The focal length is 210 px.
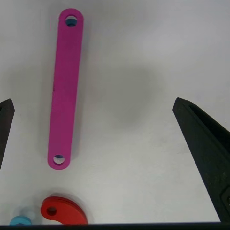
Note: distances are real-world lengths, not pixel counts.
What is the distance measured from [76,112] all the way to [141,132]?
6.1 cm

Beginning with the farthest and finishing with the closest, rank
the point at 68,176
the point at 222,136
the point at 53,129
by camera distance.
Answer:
the point at 68,176
the point at 53,129
the point at 222,136

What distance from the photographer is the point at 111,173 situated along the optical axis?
0.193 metres

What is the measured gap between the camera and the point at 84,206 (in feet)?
0.632

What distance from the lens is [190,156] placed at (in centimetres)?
20.6

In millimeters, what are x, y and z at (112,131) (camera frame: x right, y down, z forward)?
(-3, 15, 188)

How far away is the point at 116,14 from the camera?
17.4 cm

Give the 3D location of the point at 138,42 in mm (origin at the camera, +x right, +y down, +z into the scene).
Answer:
(19, -62, 181)

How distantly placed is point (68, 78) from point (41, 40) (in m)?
0.042

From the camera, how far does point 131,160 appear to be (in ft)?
0.640

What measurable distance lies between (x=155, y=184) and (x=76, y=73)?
0.415 feet

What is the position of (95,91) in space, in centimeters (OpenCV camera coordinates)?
(-1.7, -2.1, 18.0)

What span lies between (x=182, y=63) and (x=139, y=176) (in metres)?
0.109

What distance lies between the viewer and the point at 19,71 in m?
0.165

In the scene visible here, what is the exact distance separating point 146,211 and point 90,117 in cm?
10.6

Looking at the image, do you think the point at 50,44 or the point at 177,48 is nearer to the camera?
the point at 50,44

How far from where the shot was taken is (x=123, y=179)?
0.196 metres

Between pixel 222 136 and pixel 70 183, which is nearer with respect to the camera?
pixel 222 136

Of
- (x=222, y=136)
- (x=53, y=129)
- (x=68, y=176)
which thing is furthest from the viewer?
(x=68, y=176)

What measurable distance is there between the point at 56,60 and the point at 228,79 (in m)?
0.152

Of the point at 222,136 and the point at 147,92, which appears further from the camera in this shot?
the point at 147,92

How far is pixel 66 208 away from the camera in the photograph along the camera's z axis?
0.592 ft

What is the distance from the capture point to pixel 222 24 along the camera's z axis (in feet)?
0.633
